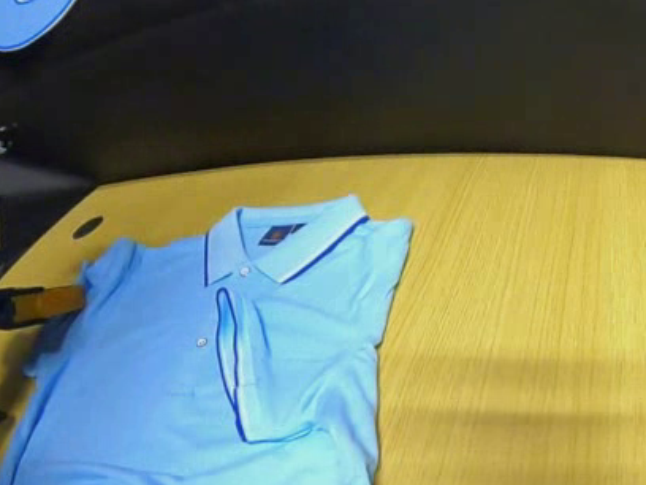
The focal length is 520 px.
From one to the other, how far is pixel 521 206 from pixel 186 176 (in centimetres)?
51.3

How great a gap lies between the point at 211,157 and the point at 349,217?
325 millimetres

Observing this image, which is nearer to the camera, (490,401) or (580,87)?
(490,401)

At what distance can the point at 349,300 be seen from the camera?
400 mm

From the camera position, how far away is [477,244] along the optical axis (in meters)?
0.417

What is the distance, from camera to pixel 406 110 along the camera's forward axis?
1.818 feet

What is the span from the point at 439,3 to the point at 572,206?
0.263 m

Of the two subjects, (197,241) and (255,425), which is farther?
(197,241)

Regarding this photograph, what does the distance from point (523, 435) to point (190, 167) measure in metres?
0.654

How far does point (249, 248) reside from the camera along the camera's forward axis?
1.703 ft

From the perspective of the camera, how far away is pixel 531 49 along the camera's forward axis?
436mm

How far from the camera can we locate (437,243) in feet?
1.433

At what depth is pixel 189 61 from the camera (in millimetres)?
598

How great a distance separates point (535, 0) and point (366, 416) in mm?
417

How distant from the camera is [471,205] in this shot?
1.567ft

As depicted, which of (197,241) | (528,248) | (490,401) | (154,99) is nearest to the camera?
(490,401)

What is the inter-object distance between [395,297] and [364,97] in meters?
0.288

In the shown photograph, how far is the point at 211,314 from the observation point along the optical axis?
0.439 metres

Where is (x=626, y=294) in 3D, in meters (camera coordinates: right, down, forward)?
(0.216, 0.039, 0.315)

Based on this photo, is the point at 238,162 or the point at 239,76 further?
the point at 238,162

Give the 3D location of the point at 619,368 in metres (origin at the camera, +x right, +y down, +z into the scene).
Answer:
(0.180, 0.088, 0.263)

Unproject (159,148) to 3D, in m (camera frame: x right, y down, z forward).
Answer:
(-0.264, -0.164, 0.748)

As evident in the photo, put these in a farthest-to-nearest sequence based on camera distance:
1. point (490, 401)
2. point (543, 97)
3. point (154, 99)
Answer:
point (154, 99), point (543, 97), point (490, 401)
